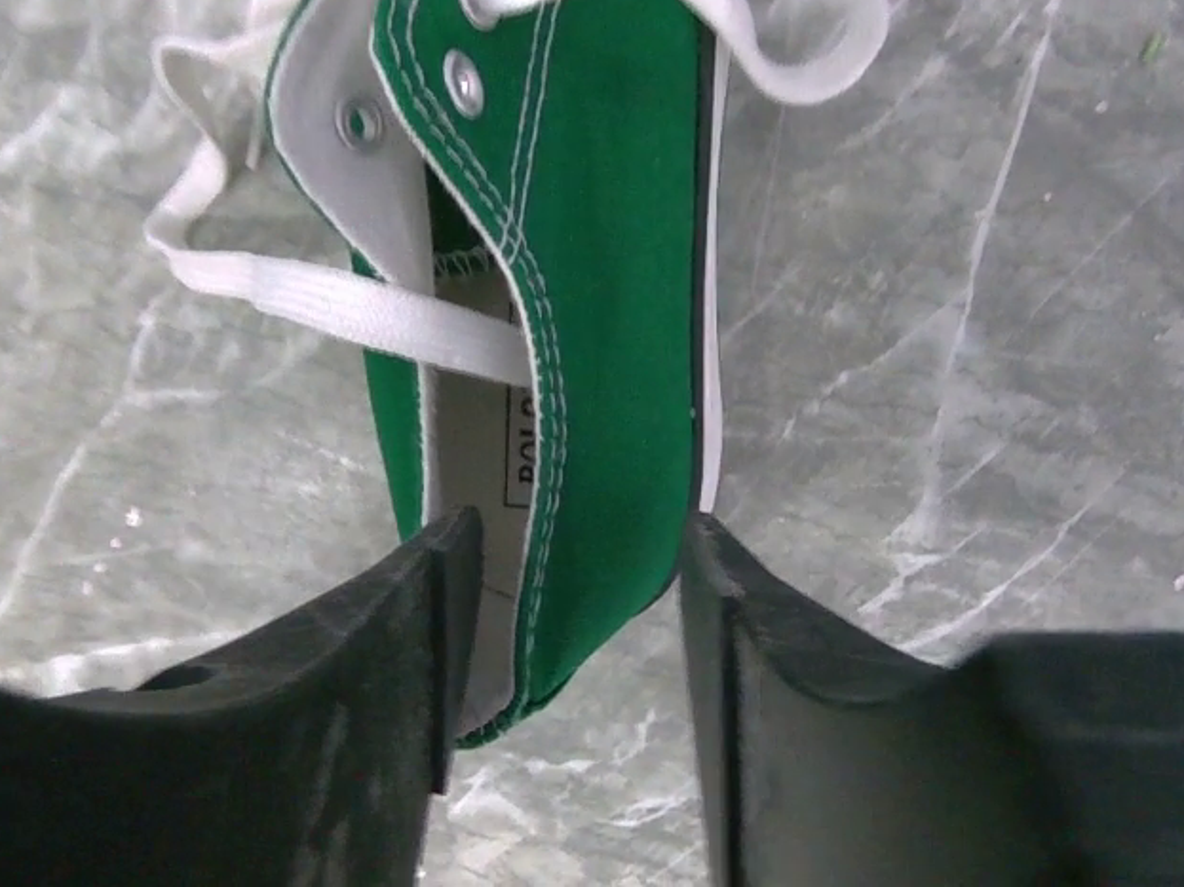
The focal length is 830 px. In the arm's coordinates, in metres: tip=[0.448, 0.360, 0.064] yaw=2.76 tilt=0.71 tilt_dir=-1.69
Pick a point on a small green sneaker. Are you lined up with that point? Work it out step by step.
Small green sneaker: pixel (491, 107)
Spot straight below the gripper: (578, 530)
Offset right in the image: about -0.010 m
Offset up in the image: about 0.071 m
Image right, in the arm's axes = (cos(yaw), sin(yaw)) = (cos(2.76), sin(2.76)) = (-0.928, 0.372)
Image up, in the arm's axes = (-sin(yaw), cos(yaw)) = (-0.372, -0.928)
Move = offset right * image right + offset up * image up = -0.010 * (-0.928, 0.372) + 0.071 * (-0.372, -0.928) = (-0.017, -0.070) m
Target = tip + move = (0.448, 0.360) + (-0.017, -0.070) = (0.431, 0.290) m
Distance to move = sqrt((-0.017)^2 + (-0.070)^2) = 0.072 m
Lined up (within 0.02 m)? 0.072 >= 0.02, so no
